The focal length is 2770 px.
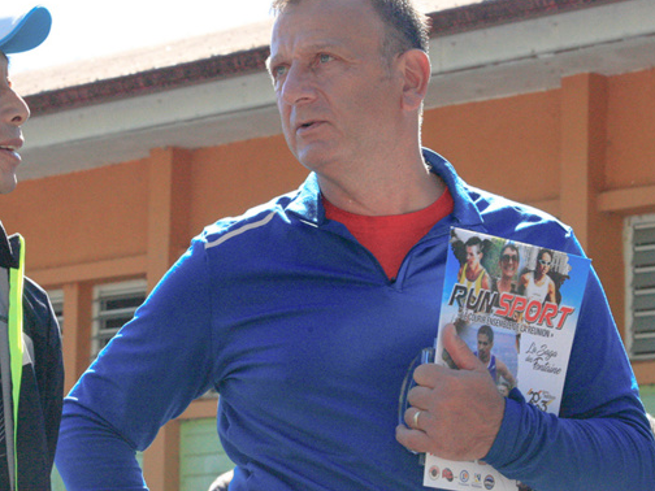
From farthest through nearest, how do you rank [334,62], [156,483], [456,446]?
[156,483], [334,62], [456,446]

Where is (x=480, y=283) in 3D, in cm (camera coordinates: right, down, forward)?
(31, 8, 560)

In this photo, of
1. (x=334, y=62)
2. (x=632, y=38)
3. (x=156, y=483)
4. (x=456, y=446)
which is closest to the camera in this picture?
(x=456, y=446)

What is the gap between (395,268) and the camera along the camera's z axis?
603cm

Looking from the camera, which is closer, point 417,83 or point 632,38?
point 417,83

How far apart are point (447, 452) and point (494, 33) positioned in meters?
10.7

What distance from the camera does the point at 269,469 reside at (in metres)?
5.79

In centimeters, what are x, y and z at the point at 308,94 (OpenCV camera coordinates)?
(-4, -34, 628)

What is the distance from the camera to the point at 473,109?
17.9 metres

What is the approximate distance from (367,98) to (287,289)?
2.02ft

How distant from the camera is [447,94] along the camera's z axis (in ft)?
58.5

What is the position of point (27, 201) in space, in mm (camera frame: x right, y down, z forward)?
(-2486, -362, 22925)

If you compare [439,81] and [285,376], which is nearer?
[285,376]

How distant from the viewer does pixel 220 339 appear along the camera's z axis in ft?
19.9

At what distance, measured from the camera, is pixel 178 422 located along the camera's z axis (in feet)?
65.9

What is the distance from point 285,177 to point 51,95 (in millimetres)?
1751

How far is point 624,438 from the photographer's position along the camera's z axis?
225 inches

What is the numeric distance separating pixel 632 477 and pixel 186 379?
3.51ft

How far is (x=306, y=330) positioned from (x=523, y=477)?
624 mm

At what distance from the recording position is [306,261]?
6052 millimetres

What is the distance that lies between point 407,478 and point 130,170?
16084 mm

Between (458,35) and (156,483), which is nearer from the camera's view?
(458,35)

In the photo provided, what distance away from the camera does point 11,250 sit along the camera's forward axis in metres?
5.98
